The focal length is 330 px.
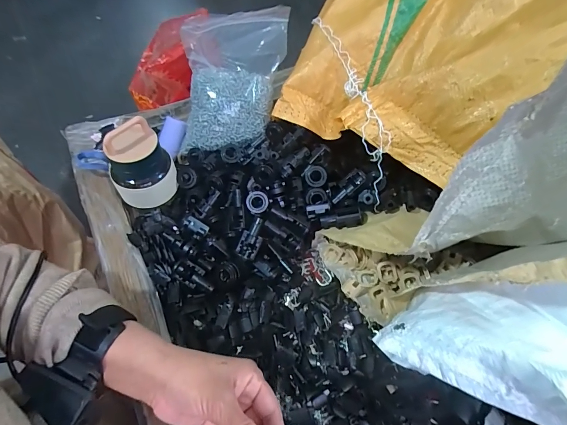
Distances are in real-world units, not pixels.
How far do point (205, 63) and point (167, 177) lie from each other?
6.73 inches

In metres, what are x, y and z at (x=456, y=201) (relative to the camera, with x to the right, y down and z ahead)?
(0.161, -0.011, 0.308)

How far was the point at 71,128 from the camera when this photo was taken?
0.508 metres

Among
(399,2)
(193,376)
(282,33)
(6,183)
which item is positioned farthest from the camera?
(6,183)

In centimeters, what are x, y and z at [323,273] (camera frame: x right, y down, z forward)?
(5.1, 7.9, 42.3)

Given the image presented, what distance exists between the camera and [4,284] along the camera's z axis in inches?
10.74

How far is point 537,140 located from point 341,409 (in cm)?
31.1

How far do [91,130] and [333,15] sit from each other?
39.8 cm

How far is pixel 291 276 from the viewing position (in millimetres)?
410

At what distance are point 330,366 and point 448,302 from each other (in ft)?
0.457

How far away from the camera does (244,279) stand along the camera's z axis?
400 mm

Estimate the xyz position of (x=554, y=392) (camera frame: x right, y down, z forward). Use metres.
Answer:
(0.190, 0.127, 0.234)

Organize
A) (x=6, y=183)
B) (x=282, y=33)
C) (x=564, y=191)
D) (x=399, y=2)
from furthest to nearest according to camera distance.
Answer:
(x=6, y=183), (x=282, y=33), (x=399, y=2), (x=564, y=191)

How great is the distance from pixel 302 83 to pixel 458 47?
19.6 centimetres

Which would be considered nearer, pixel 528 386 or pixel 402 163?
pixel 528 386

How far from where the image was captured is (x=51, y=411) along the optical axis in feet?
0.789

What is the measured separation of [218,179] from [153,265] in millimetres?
135

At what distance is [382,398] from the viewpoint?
1.061ft

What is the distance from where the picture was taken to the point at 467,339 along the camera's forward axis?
278mm

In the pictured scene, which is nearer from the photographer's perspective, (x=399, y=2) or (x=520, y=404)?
(x=520, y=404)

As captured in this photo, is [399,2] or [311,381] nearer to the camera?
[311,381]

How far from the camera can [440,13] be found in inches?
16.74

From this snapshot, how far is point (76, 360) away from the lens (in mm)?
267
